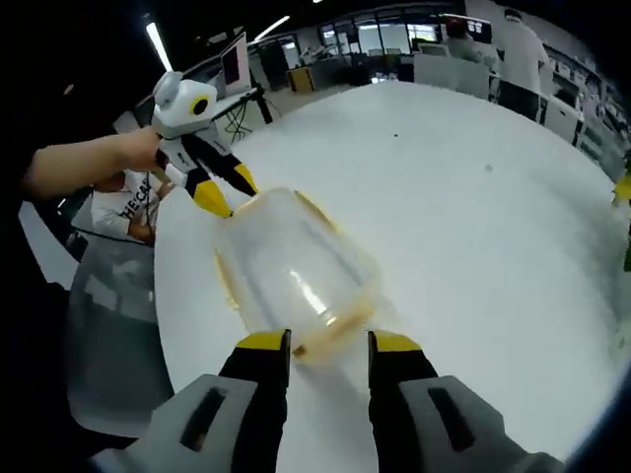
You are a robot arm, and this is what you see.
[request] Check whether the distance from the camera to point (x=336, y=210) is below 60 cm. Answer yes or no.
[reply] Yes
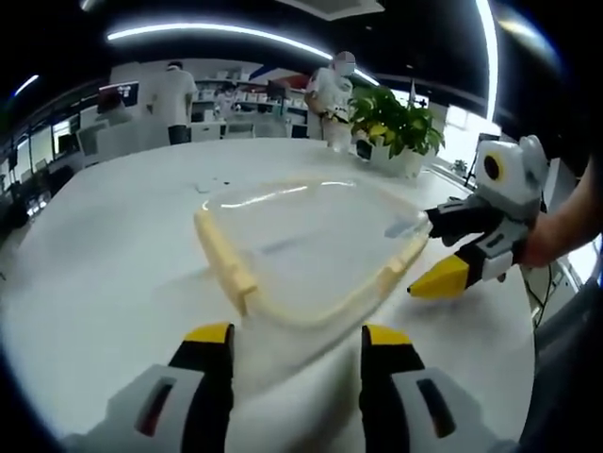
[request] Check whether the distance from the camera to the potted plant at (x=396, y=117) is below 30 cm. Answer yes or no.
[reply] No
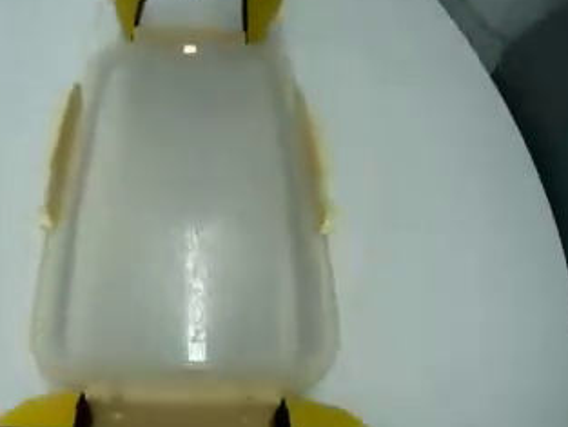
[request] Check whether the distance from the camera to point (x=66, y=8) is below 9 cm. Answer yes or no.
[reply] No
